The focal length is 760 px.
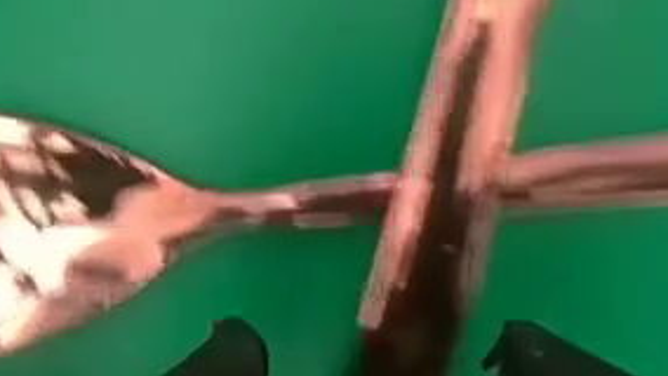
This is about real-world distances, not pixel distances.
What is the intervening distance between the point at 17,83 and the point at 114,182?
23 mm

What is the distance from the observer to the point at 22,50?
0.112 m

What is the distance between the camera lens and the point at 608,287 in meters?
0.113

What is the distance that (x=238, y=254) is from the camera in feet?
0.368

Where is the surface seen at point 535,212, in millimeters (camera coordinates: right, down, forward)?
(29, 4, 111)

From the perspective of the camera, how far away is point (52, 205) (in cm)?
10.2

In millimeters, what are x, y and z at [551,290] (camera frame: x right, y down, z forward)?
(32, 15, 113)

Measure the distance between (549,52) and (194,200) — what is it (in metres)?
0.055

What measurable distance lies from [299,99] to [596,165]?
1.71 inches

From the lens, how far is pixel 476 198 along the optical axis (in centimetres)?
10.6

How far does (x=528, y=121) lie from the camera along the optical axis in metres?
0.110

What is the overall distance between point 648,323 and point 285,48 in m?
0.068

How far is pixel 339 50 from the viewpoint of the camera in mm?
111

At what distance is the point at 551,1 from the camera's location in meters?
0.108
